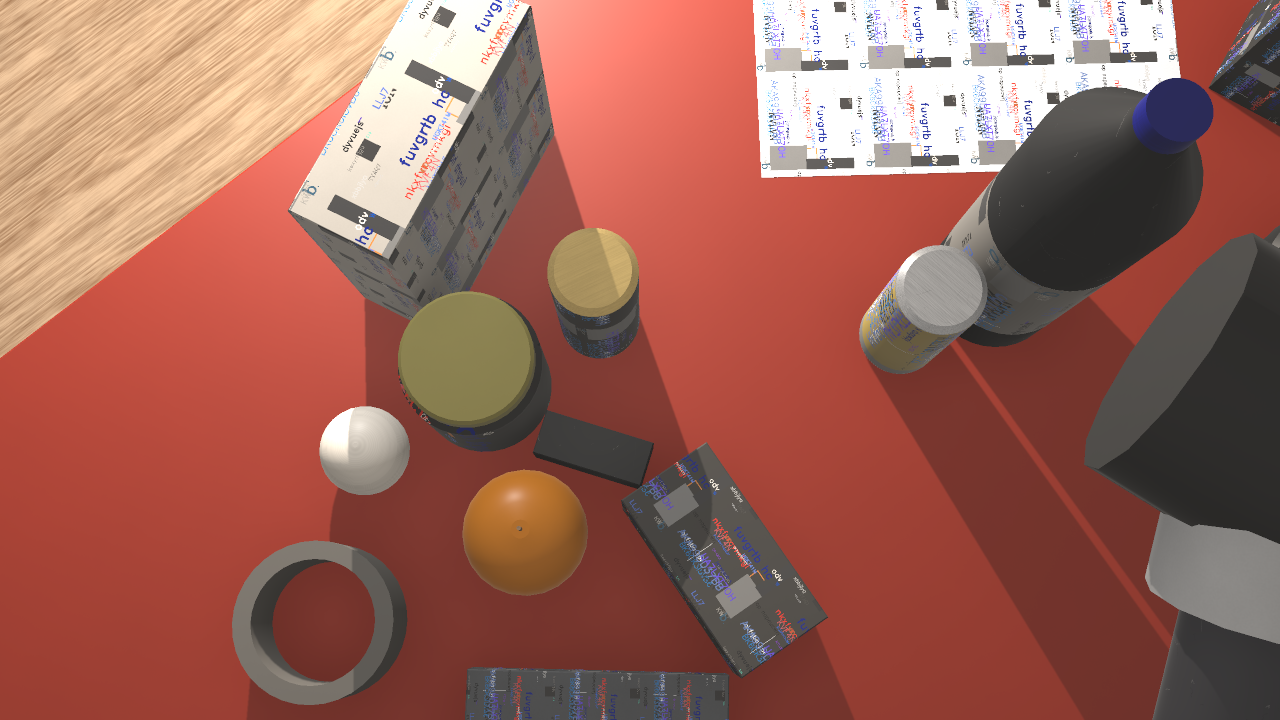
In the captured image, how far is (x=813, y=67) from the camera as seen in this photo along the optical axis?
2.974 feet

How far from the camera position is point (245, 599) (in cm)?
79.0

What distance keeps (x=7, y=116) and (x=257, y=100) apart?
30.9cm

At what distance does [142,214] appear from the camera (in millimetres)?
1573

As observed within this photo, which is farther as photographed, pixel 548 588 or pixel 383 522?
pixel 383 522

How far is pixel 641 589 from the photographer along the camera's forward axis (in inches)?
33.01

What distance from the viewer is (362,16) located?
1.622 metres

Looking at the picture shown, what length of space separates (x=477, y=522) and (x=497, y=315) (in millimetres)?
128

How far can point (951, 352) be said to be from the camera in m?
0.868

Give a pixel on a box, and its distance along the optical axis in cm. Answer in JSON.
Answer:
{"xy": [431, 152], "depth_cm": 69.0}

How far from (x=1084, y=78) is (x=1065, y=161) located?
314mm

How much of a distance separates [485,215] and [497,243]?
6.1 cm

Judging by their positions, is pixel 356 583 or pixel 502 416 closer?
pixel 502 416

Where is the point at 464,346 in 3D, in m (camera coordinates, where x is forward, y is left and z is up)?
(0.758, 0.103, 0.008)

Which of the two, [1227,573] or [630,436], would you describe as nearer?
[1227,573]

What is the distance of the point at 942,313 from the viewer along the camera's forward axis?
0.736m

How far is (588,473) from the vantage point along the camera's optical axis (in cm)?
85.0

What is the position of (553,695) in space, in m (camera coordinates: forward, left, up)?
(0.797, 0.053, -0.207)
